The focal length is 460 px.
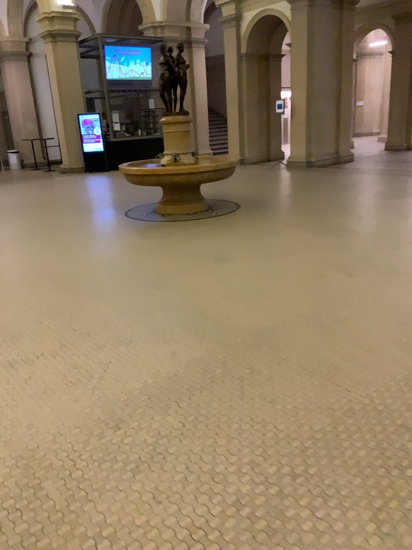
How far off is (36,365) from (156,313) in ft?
3.27

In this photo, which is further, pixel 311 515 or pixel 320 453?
pixel 320 453

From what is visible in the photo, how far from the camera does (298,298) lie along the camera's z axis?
145 inches

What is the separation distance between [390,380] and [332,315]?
0.89 meters

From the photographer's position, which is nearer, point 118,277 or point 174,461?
point 174,461

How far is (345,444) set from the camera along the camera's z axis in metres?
2.03

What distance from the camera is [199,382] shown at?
2.58 m

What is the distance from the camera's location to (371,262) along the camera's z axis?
4395 millimetres

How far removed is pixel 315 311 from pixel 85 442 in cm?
195

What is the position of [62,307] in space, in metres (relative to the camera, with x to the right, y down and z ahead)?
(-1.18, 0.32, 3.78)

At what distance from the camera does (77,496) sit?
183 cm

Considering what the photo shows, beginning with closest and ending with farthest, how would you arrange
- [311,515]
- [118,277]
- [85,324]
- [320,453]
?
[311,515], [320,453], [85,324], [118,277]

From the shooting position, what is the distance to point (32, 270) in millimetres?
4727

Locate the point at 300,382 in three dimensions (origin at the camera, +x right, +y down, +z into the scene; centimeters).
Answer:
(53, 63, 253)

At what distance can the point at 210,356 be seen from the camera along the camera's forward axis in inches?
112

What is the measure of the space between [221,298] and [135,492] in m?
2.08

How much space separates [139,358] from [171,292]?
1163 mm

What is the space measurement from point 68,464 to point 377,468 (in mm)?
1322

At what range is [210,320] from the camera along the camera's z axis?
3381mm

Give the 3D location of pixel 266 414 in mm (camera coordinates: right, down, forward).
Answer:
(304, 725, 2275)

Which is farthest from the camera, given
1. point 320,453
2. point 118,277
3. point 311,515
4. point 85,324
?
point 118,277

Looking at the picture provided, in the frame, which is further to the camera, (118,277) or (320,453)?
(118,277)

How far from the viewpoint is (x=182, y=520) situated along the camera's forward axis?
1704mm
